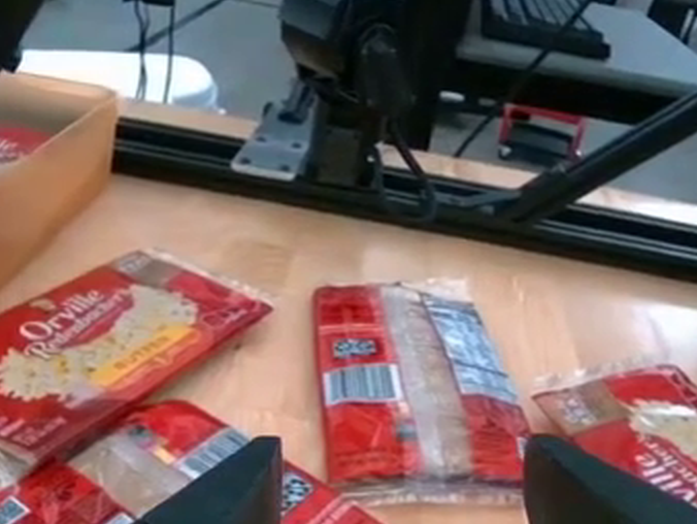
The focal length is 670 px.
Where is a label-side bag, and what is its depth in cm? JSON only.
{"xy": [427, 430], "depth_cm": 31.6}
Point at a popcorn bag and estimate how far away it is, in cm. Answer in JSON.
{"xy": [19, 388], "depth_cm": 29.8}
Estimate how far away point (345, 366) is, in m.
0.350
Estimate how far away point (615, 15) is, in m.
1.018
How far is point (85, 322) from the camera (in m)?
0.344
